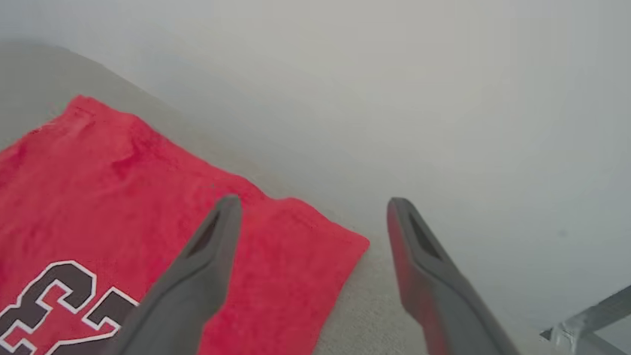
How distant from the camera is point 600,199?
0.39 m

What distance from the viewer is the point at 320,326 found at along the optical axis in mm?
304

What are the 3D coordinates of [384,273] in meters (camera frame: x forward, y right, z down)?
(0.356, 0.065, 0.090)

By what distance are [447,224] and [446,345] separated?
0.49m

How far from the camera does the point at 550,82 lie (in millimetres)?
333

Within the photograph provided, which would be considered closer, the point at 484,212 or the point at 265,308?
the point at 265,308

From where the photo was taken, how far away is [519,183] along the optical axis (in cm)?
42.9

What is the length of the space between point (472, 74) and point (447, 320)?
348 mm

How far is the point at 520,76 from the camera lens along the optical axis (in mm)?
344

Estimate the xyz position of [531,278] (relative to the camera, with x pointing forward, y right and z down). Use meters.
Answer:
(0.522, 0.297, 0.138)

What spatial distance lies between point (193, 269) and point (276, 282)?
0.25m

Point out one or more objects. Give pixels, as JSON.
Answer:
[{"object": "bracket", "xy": [617, 308]}]

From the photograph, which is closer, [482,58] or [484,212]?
[482,58]

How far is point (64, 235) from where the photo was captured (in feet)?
1.00

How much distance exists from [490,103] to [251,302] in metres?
0.30

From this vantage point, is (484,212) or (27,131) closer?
(27,131)

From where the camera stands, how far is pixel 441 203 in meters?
0.51

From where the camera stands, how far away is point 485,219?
0.49 meters
